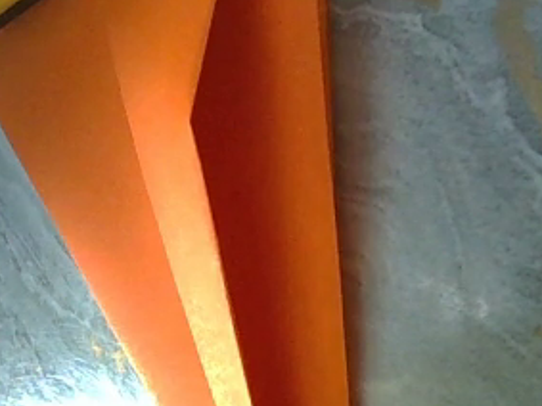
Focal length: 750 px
the paper at pixel (269, 165) depth (from camera) ... 0.09 m
the point at (351, 29) distance from the point at (284, 290) ... 0.03 m
depth reading for the point at (316, 167) ... 0.08 m
